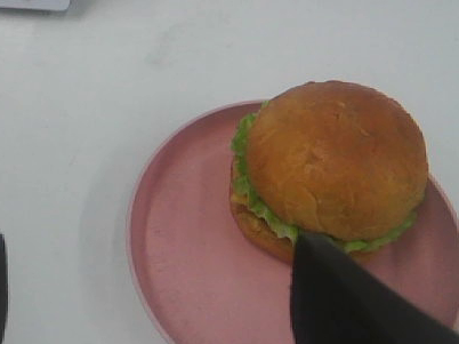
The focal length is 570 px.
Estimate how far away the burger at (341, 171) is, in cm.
32.0
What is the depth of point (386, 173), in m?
0.299
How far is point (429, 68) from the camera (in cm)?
49.3
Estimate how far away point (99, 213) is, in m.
0.407
